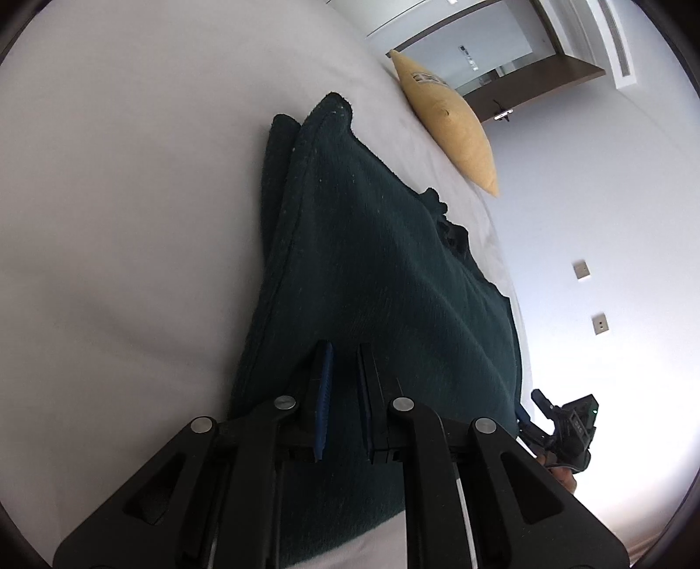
Compute the depth of point <406, 326> in camera coordinates.
Answer:
About 0.15 meters
What's the front-to-back distance from the dark green knitted garment @ <372, 272> to point <494, 93>, relative to the camera?
Answer:
About 1.65 meters
Let me know the depth of point <532, 202>.
Answer:
About 1.59 meters
